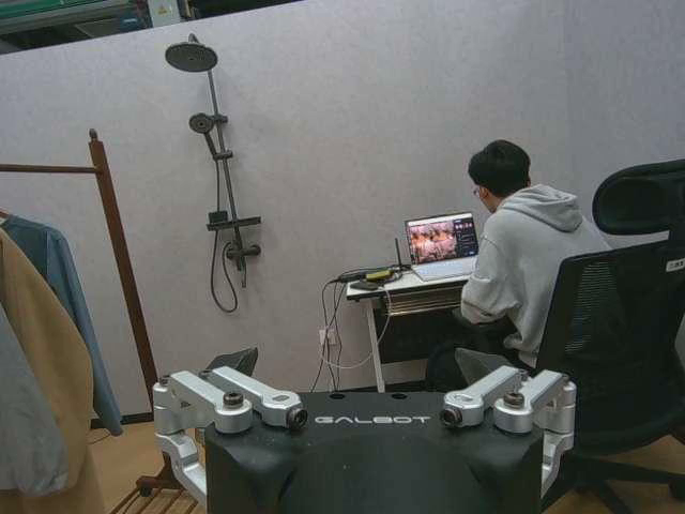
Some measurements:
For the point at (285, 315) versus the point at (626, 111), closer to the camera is the point at (626, 111).
